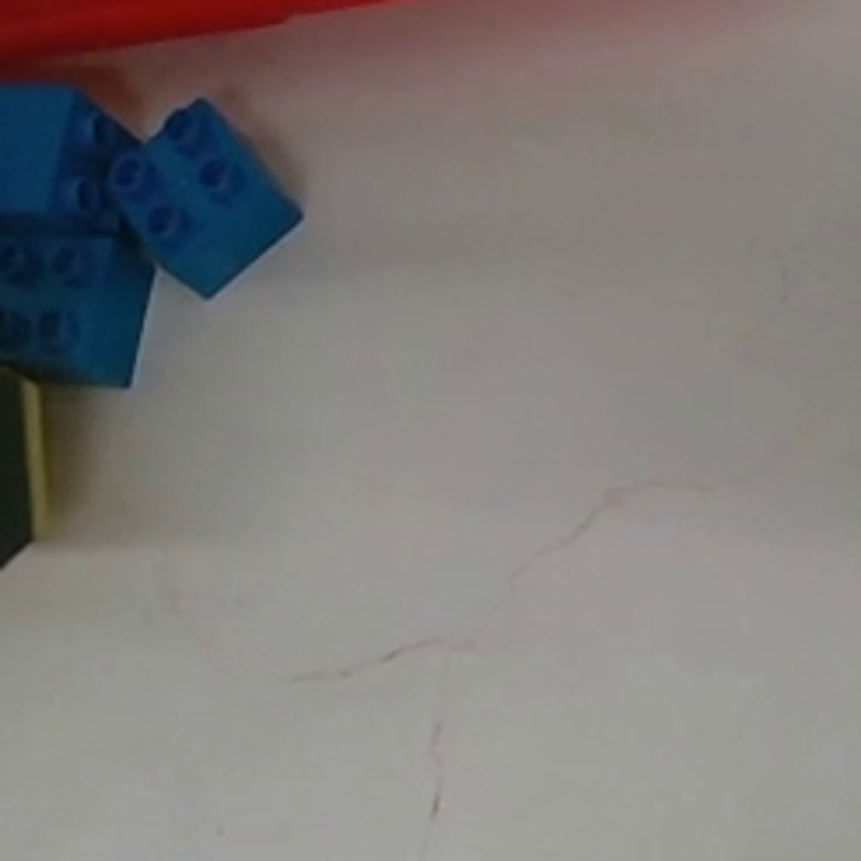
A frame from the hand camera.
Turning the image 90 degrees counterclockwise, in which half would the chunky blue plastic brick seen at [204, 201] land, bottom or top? bottom
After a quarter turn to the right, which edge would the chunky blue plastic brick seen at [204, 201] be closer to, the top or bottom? top
